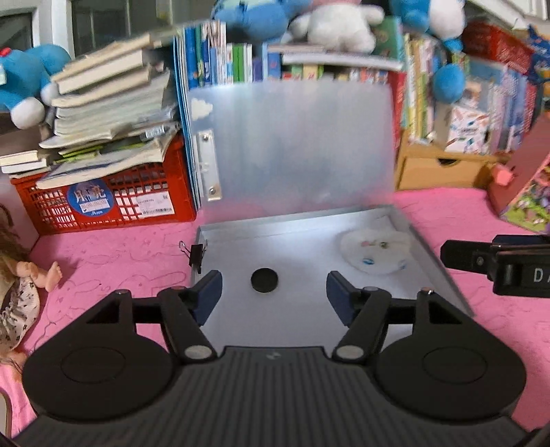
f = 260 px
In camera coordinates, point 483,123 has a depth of 386 mm.
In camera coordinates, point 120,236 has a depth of 375 mm.
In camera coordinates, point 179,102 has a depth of 309 mm.
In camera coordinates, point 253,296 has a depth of 285 mm.
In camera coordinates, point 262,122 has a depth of 341 mm.
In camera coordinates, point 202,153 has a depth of 335 mm.
